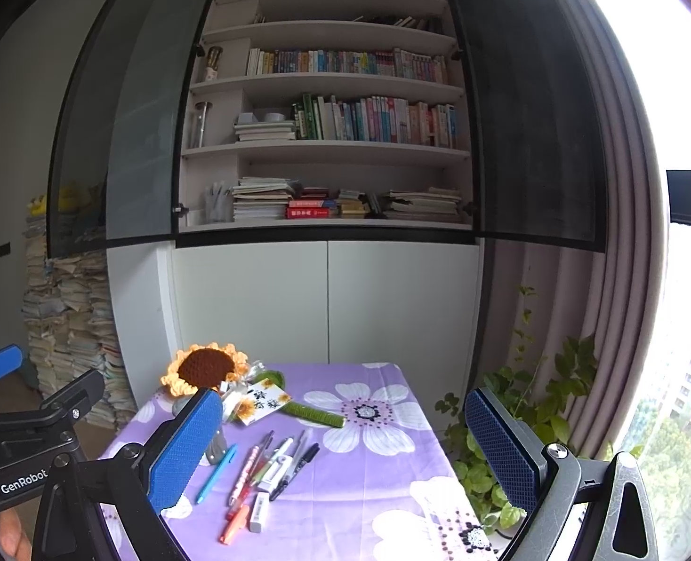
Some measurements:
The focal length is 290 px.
Report the point-to-point distance between the teal pen at column 216, row 472 and pixel column 517, row 465. (Unit: centimeters) Roughly is fine. Write numbers in words. Forty-two centimetres
camera to pixel column 255, row 312 distance pls
(Unit: centimeters) Roughly is fine. Write numbers in words. Eighty-nine centimetres
What is the distance between the camera and pixel column 160, row 288? (Unit: centimeters) Roughly is fine. Write numbers in words. Seventy-nine centimetres
What's the as-the-crow-flies distance from pixel column 537, row 402 to pixel column 160, row 288? (Unit: centimeters) Roughly is fine. Write numbers in words. One hundred eighteen centimetres
Which of the two, pixel column 537, row 402 or the teal pen at column 216, row 472, is further from the camera? Pixel column 537, row 402
Pixel column 125, row 419 — depth? (Unit: centimeters) Roughly is fine. Write numbers in words. Ninety-one centimetres
